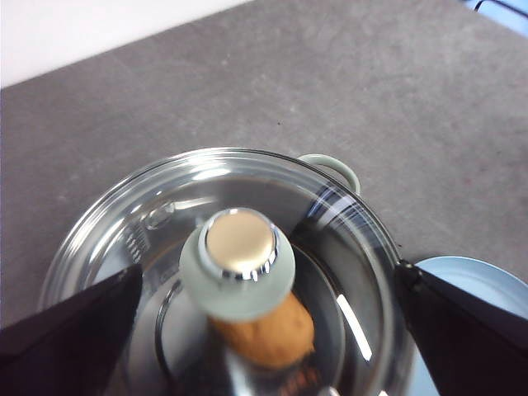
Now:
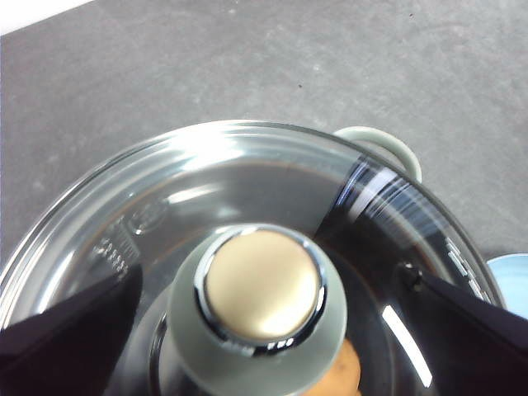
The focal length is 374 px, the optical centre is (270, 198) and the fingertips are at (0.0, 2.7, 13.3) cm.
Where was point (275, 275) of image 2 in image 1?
[248, 237]
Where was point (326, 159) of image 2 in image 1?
[291, 177]
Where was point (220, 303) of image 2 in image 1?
[215, 251]
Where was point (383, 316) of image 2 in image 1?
[337, 301]
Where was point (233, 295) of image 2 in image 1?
[223, 247]
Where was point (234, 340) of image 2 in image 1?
[222, 271]
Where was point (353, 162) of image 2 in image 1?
[310, 179]
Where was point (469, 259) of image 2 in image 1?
[389, 248]
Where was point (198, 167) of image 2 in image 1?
[197, 180]
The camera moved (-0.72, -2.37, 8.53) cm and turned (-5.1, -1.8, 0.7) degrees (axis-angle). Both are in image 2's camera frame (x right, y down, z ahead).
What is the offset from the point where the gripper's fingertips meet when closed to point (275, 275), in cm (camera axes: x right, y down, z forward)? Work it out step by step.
Same point in image 1: (248, 237)
Lens distortion: small
With the camera's turn undone = (248, 237) rotated by (5.1, 1.8, -0.7) degrees = (260, 204)
Parallax in y = 204 - 275 = -71 px
Pixels from centre = 204 - 198 = 6 px
Depth = (focal length * move down - pixels from centre * move ahead) / parallax = (374 * (-2.37) - 6 * 8.53) / (-71) = (-886.38 - 51.18) / (-71) = -937.56 / (-71) = 13.2 cm
Right of the camera = (x - centre x) * depth / focal length = (275 - 270) * 13.2 / 374 = 0.2 cm
Down from the camera = (y - centre y) * depth / focal length = (275 - 198) * 13.2 / 374 = 2.7 cm
Offset = (right, down, depth) - fingertips = (0.2, 2.7, 13.2) - (0.0, 2.7, 13.3) = (0.2, 0.0, -0.1) cm
Between the fingers? yes
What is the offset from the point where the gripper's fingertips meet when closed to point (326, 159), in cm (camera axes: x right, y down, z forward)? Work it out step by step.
Same point in image 1: (291, 177)
Lens distortion: small
With the camera's turn undone = (291, 177) rotated by (5.1, 1.8, -0.7) degrees = (303, 143)
Parallax in x = 303 - 326 = -23 px
Pixels from centre = 303 - 270 = 33 px
Depth = (focal length * move right - pixels from centre * move ahead) / parallax = (374 * (-0.72) - 33 * 8.53) / (-23) = (-269.28 - 281.49) / (-23) = -550.77 / (-23) = 23.9 cm
Right of the camera = (x - centre x) * depth / focal length = (326 - 270) * 23.9 / 374 = 3.6 cm
Down from the camera = (y - centre y) * depth / focal length = (159 - 198) * 23.9 / 374 = -2.5 cm
Offset = (right, down, depth) - fingertips = (3.6, -2.5, 23.9) - (0.0, 2.7, 13.3) = (3.6, -5.2, 10.6) cm
Between the fingers? no
